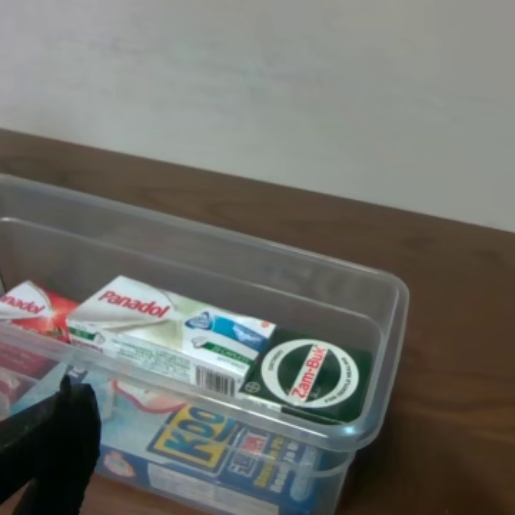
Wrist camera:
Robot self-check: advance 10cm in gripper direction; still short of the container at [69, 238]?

yes

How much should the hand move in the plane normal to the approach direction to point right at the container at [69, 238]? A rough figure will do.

left 19cm and down 6cm

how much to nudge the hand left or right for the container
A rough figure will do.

left 19cm

